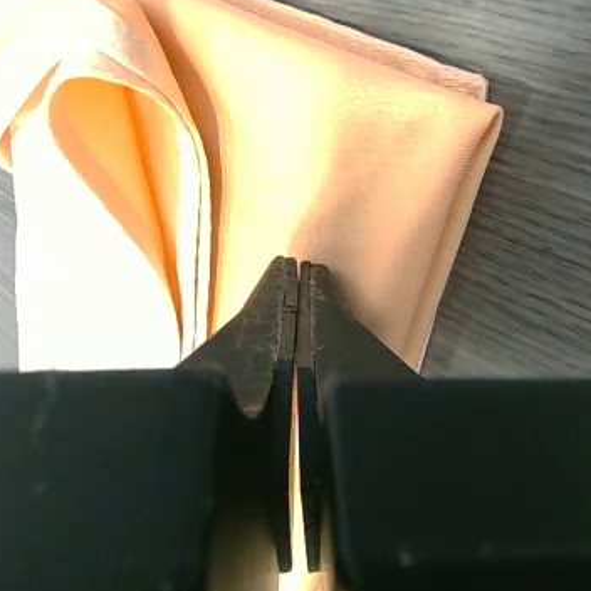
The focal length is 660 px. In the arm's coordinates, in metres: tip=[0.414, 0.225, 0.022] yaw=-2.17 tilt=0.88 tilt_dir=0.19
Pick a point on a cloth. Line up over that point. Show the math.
Cloth: pixel (188, 131)
Spot straight below the gripper: (318, 270)
Offset right in the image ≈ -0.023 m
Offset up in the image ≈ 0.032 m
Image right, in the arm's axes = (cos(yaw), sin(yaw)) = (cos(-2.17), sin(-2.17)) = (-0.564, -0.826)
Image up, in the arm's axes = (-sin(yaw), cos(yaw)) = (0.826, -0.564)
Move = offset right × image right + offset up × image up = -0.023 × (-0.564, -0.826) + 0.032 × (0.826, -0.564) = (0.039, 0.001) m
New position = tip + move = (0.414, 0.225) + (0.039, 0.001) = (0.453, 0.226) m
Length of the move = √(0.039² + 0.001²) = 0.039 m
Lined up already (within 0.02 m)? 0.039 ≥ 0.02, so no
